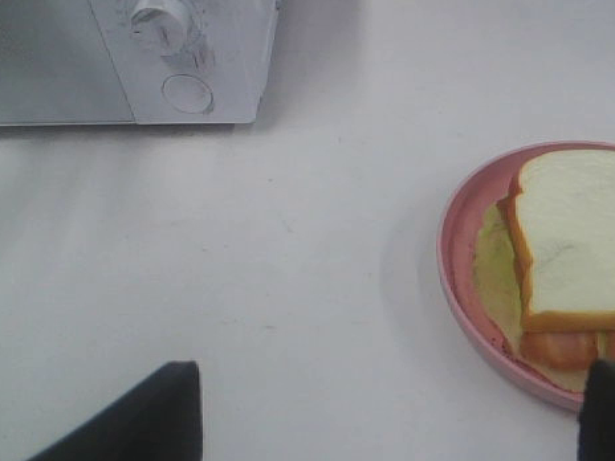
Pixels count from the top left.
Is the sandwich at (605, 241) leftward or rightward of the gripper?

right

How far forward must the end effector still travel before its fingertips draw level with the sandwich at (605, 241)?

10.4 inches

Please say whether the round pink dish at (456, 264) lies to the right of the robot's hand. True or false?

true

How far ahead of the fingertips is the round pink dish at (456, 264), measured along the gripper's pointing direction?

11.5 inches

